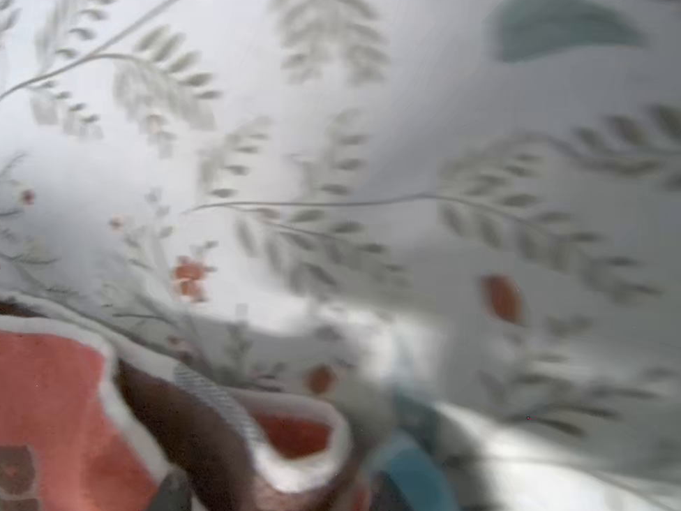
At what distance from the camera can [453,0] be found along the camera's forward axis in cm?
9.0

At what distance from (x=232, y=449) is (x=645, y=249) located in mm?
102

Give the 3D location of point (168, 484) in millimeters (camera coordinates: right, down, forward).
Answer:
(-32, 39, 84)

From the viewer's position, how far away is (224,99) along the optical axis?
0.381 ft

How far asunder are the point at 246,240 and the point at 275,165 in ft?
0.070

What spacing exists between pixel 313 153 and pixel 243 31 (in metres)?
0.033

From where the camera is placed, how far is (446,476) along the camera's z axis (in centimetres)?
11.7

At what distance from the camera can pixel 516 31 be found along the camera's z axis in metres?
0.088

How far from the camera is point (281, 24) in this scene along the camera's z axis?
10.5cm

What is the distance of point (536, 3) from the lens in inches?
3.37

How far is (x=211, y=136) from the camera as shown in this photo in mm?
121

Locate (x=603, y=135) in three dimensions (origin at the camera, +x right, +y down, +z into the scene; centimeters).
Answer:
(4.5, -2.0, 8.7)

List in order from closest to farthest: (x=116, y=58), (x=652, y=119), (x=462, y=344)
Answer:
(x=652, y=119) → (x=462, y=344) → (x=116, y=58)

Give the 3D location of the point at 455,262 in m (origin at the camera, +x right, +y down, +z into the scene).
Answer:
(0.023, 0.001, 0.103)

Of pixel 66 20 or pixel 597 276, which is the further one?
pixel 66 20

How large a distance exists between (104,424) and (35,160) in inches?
3.54

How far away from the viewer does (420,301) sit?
109mm

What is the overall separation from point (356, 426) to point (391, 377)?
1.8cm

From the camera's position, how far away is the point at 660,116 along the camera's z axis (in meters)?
0.083

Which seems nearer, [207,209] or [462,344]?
[462,344]

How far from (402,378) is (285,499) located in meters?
0.039

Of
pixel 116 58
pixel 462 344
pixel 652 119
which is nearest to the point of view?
pixel 652 119
